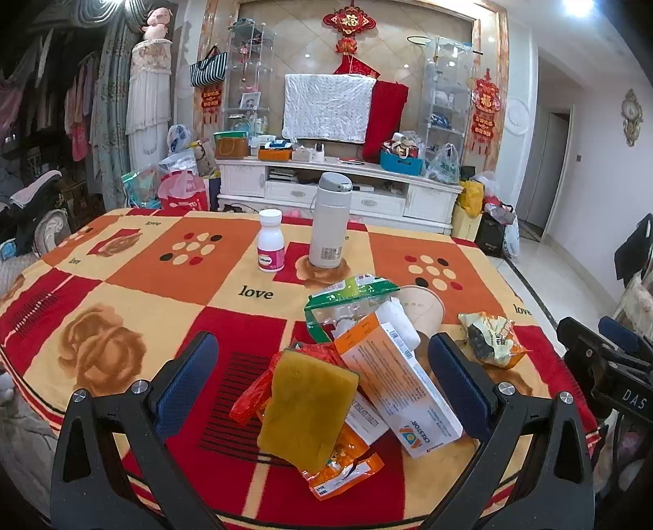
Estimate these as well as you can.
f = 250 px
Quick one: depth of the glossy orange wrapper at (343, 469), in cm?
16.5 cm
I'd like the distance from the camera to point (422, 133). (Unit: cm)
168.1 cm
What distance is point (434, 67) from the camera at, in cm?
134.0 cm
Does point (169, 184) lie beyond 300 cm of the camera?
No
